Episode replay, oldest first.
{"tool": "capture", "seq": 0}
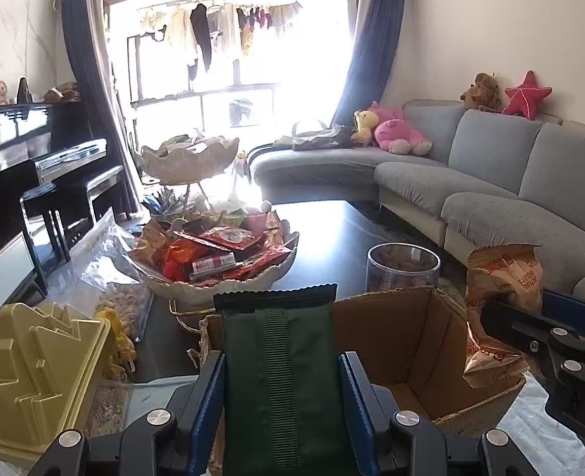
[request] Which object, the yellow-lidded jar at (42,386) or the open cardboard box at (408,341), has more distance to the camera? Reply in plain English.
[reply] The open cardboard box, by depth.
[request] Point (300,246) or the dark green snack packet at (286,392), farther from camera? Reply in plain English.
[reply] It's point (300,246).
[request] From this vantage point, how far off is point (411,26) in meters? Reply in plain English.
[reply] It's roughly 2.299 m from the lens.
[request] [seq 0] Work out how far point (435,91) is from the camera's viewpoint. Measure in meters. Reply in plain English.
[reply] About 2.290 m.
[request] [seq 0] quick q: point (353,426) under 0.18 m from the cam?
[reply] Yes.
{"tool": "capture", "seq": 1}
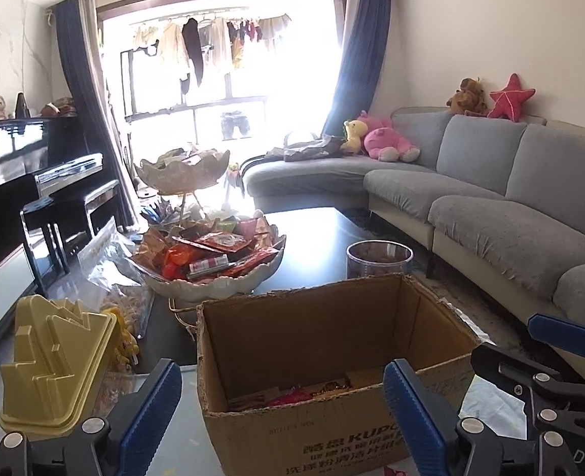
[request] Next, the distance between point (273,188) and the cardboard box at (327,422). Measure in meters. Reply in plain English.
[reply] Roughly 1.811 m in a straight line.
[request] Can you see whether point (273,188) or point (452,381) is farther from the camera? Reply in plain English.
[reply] Point (273,188) lies farther out.
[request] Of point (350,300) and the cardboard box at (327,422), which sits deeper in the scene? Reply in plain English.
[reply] Point (350,300) is further away.
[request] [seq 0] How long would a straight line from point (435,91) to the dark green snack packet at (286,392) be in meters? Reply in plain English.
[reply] approx 2.855 m
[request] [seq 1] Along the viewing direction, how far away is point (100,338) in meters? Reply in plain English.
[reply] Depth: 0.309 m.
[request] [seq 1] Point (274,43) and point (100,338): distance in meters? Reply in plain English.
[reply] roughly 3.470 m
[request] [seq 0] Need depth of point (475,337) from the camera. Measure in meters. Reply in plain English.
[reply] About 0.131 m.
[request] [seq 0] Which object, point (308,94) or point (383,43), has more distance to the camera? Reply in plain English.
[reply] It's point (308,94).
